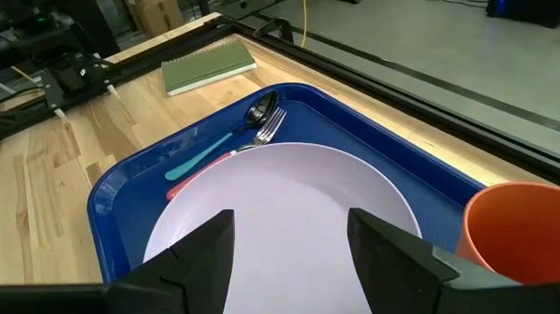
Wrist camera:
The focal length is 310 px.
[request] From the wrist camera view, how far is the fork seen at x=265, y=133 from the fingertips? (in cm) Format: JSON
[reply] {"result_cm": 33.2}
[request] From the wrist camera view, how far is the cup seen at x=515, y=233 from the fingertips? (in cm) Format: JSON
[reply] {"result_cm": 19.5}
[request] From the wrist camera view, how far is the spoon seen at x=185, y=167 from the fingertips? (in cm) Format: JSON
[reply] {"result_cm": 33.2}
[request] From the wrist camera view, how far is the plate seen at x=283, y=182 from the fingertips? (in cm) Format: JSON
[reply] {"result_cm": 25.4}
